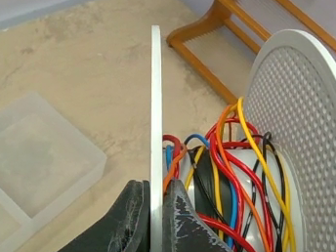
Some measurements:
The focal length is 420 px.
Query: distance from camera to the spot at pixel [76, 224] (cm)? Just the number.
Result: 62.3
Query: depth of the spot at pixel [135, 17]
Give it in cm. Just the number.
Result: 93.7
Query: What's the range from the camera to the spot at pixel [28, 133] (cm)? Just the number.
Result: 69.2
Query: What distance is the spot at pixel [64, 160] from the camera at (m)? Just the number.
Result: 0.679
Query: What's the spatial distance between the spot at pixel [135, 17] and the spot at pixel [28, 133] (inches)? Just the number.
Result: 15.2
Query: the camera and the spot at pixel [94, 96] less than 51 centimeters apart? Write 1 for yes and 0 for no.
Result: 0
